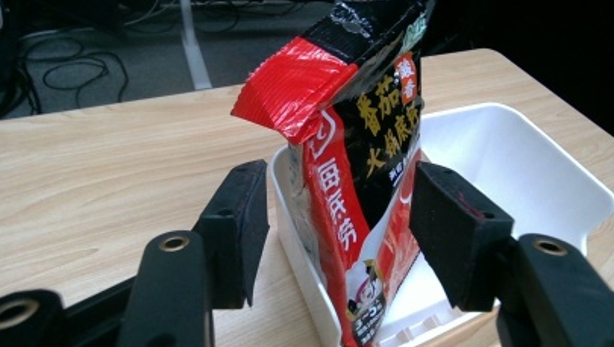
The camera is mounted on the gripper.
Input: How far back from the lens is the spot at pixel (296, 17) (centimeters)? Just the number.
Output: 195.2
Input: Check whether the distance from the camera to the spot at pixel (572, 223) is below 48 cm. (yes/no)
Output: yes
Input: Where in the image do you see the red-and-black foil packet, and how far from the camera (in centimeters)?
Output: (358, 178), 18.6 cm
Input: What distance separates the white plastic tub at pixel (517, 155) from the camera (centimeters)? Just the number.
Output: 29.7
